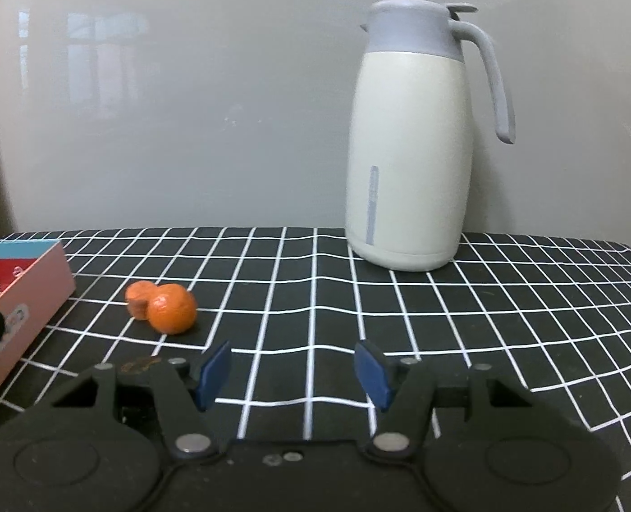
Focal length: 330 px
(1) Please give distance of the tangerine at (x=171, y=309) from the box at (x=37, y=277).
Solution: Roughly 5.6 inches.
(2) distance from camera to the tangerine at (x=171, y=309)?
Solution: Its depth is about 9.0 inches.
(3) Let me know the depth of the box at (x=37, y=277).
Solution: About 8.8 inches.
